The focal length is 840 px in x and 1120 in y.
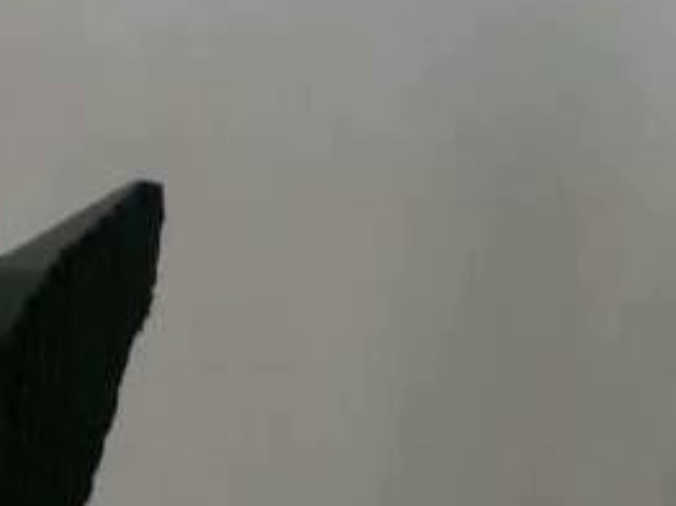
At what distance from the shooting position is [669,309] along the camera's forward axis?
0.460 m

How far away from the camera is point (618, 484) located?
490 mm

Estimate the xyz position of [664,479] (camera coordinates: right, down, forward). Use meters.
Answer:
(0.193, 0.100, 0.482)

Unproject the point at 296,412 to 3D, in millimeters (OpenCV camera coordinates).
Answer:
(-24, 74, 526)

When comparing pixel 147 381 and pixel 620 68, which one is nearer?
pixel 620 68

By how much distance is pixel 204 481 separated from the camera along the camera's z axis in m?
0.552

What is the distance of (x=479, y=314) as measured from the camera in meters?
0.485

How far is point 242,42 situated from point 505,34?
148mm

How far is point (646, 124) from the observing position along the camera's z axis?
439 millimetres

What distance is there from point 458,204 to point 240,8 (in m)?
0.149

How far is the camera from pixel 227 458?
54.4 centimetres

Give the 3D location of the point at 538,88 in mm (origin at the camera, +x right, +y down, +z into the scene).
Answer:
(110, -67, 448)

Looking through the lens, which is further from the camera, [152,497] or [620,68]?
[152,497]

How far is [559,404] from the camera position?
487mm

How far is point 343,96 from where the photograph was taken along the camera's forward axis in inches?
18.62

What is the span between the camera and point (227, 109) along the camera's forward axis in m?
0.491

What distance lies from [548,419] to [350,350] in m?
0.122

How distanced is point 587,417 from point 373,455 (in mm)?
131

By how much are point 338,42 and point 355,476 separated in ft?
0.664

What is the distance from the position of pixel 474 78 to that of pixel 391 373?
143 millimetres
